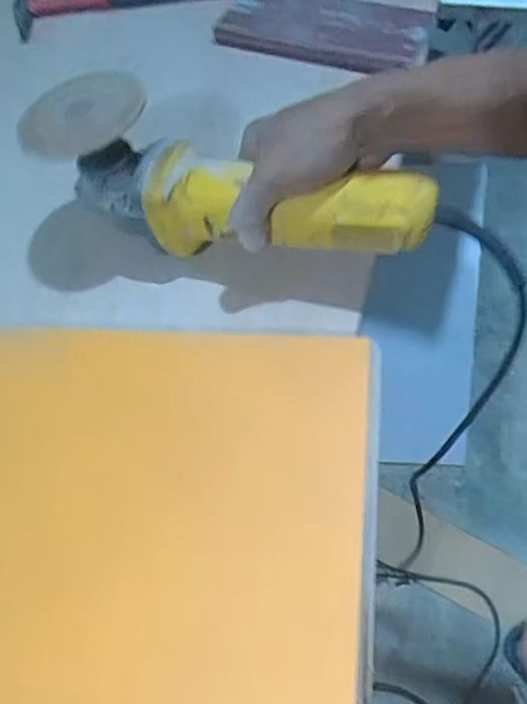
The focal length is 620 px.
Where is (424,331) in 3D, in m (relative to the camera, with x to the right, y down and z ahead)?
(0.279, -0.035, 1.057)

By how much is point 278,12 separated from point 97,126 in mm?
293

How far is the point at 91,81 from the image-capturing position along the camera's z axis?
429mm

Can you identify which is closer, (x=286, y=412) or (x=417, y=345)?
(x=286, y=412)

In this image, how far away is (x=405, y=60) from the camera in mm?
545

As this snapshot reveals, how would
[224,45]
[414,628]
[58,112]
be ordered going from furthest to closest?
[414,628] → [224,45] → [58,112]

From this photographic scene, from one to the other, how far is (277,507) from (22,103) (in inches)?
17.75

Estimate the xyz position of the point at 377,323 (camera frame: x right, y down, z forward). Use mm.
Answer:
(196, -49, 1052)

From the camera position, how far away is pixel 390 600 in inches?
42.05

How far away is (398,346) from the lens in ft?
3.508

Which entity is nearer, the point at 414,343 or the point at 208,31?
the point at 208,31

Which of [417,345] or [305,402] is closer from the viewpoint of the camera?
[305,402]

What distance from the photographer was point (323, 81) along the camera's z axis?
1.920 feet

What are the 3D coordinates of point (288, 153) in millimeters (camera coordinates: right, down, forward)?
(15, -120, 375)

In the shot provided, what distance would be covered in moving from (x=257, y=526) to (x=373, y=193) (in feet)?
0.840

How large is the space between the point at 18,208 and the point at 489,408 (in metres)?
1.002

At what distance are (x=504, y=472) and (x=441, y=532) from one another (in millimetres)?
178

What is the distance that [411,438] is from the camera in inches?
44.82

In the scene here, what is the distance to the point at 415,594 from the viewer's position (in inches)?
42.21

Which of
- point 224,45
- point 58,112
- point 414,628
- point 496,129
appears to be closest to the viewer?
point 496,129

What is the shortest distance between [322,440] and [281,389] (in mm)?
52

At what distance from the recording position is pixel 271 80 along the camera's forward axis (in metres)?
0.598

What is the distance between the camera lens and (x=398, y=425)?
113.3cm
